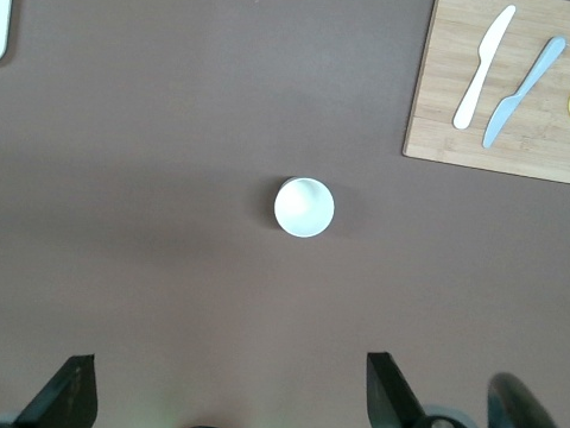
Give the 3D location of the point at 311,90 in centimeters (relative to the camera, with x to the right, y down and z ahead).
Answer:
(3.6, -17.1, 63.5)

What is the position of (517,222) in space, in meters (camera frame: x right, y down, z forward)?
(0.344, 0.013, 0.699)

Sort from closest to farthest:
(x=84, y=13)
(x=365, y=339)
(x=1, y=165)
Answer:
(x=84, y=13)
(x=1, y=165)
(x=365, y=339)

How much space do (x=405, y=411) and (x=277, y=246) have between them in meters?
0.569

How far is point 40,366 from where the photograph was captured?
0.706 m

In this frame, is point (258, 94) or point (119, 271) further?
point (119, 271)

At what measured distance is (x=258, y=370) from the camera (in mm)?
729

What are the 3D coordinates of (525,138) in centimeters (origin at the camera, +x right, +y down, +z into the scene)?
(33.7, -10.7, 65.6)

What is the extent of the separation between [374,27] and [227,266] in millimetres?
398

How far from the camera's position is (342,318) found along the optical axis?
2.353 feet

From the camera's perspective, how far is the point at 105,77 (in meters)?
0.613

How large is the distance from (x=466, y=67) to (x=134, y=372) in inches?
26.18

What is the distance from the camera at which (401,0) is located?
0.615 m

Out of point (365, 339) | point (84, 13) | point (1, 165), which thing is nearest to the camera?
point (84, 13)

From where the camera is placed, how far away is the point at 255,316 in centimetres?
70.8

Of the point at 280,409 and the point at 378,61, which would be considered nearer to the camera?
the point at 378,61

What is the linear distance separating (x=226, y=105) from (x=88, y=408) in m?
0.534

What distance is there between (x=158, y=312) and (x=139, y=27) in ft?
1.353

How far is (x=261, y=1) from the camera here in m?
0.604

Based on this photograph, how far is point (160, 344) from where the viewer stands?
0.709 m

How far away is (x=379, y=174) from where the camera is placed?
669mm

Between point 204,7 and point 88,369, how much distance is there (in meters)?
0.563
